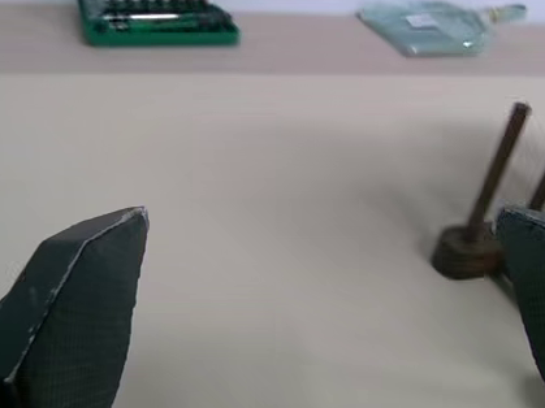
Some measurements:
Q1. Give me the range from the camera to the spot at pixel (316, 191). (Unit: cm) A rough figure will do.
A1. 30 centimetres

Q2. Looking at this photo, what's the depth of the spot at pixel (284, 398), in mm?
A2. 188 millimetres

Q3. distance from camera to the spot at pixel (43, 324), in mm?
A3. 63 millimetres

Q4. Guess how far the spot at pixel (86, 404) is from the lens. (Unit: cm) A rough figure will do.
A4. 7 centimetres

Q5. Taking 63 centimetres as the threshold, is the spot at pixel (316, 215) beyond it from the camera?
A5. No

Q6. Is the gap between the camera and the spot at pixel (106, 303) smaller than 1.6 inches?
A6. No

